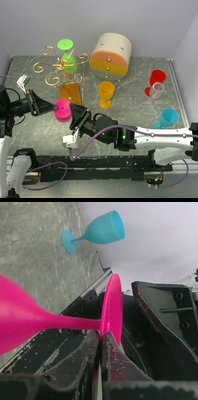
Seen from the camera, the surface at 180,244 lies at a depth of 31.4 inches.
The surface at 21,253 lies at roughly 21.0 inches from the camera.
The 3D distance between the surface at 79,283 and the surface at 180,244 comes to 14.8 inches.
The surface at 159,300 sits 7.8 inches from the camera.
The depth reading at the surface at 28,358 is 19.5 inches.
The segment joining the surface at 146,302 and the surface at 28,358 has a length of 15.2 inches.
